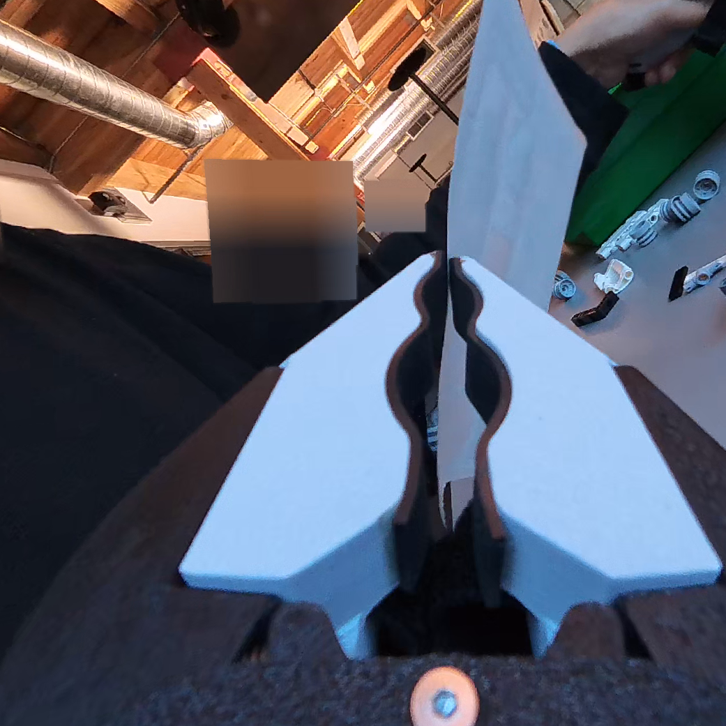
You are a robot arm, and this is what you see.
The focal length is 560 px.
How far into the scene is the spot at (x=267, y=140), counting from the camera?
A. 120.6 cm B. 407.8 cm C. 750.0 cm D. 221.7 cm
B
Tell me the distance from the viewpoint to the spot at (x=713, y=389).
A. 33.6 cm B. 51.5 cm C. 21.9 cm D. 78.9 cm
C
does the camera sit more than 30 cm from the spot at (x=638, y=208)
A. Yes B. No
A
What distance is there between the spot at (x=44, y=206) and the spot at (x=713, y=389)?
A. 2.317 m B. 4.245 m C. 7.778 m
B
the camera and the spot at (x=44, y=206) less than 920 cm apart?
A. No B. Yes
B
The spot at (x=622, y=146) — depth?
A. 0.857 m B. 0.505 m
B
